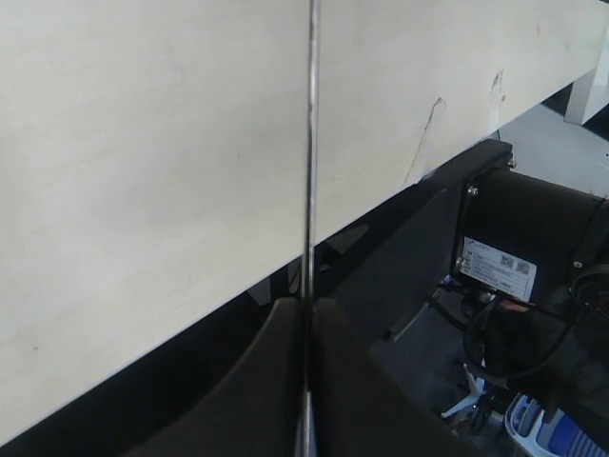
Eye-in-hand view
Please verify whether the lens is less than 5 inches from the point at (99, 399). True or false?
false
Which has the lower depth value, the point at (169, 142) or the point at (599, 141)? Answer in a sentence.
The point at (169, 142) is in front.
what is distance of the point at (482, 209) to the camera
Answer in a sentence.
It's roughly 14.6 inches from the lens.
